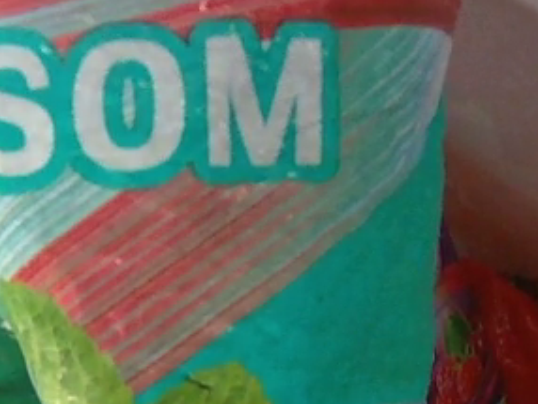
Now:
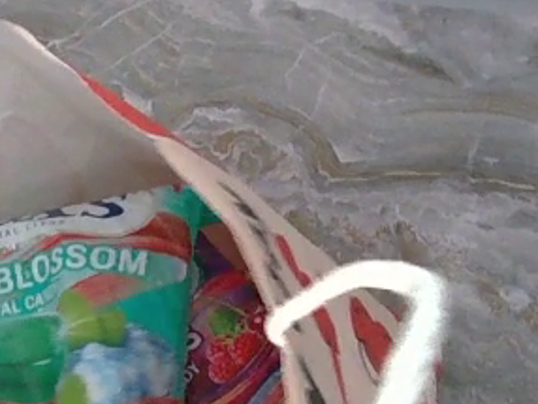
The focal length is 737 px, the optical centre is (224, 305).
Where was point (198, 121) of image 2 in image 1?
hidden
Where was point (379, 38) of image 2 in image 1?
out of view
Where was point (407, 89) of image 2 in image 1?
out of view
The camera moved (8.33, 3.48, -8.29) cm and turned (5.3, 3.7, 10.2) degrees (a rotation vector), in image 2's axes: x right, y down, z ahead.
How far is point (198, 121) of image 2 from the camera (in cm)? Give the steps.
In image 1: hidden, so can't triangulate
Depth by eye ≈ 50.8 cm
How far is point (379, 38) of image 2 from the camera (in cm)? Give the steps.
In image 1: out of view, so can't triangulate
Depth by eye ≈ 49.0 cm
